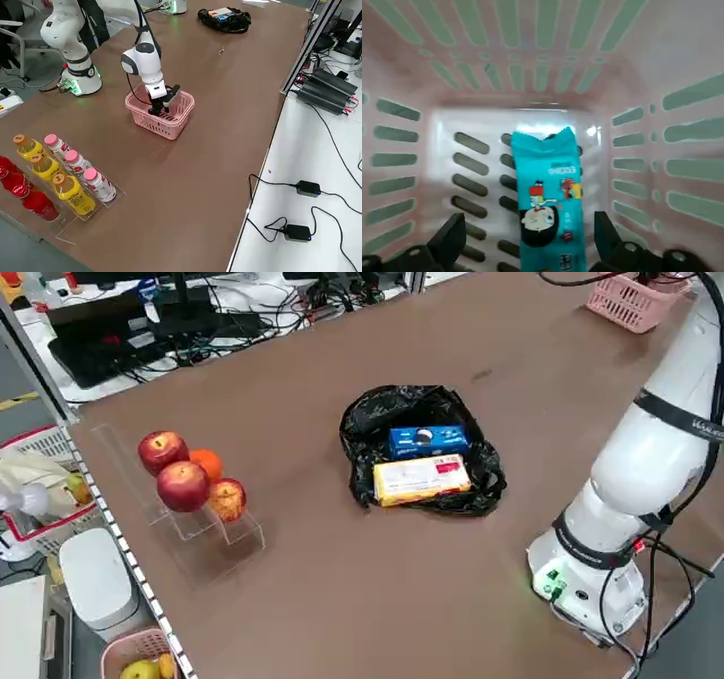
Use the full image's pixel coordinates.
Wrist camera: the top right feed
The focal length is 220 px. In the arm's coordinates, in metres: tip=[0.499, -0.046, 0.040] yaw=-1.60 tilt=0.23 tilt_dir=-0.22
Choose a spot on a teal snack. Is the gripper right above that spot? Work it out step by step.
Teal snack: at (552, 192)
Going straight down, the gripper lands at: (531, 213)
Error right in the image ≈ 0.015 m
Error up in the image ≈ 0.014 m
Image right, in the arm's axes = (cos(yaw), sin(yaw)) = (cos(-1.60), sin(-1.60)) = (-0.029, -1.000)
Image up, in the arm's axes = (-sin(yaw), cos(yaw)) = (1.000, -0.029)
Move = error right × image right + error up × image up = 0.015 × (-0.029, -1.000) + 0.014 × (1.000, -0.029) = (0.014, -0.015) m
New position = tip + move = (0.499, -0.046) + (0.014, -0.015) = (0.513, -0.061) m
Distance to move = √(0.014² + (-0.015)²) = 0.021 m
Lined up (within 0.02 m)? 0.021 ≥ 0.02, so no
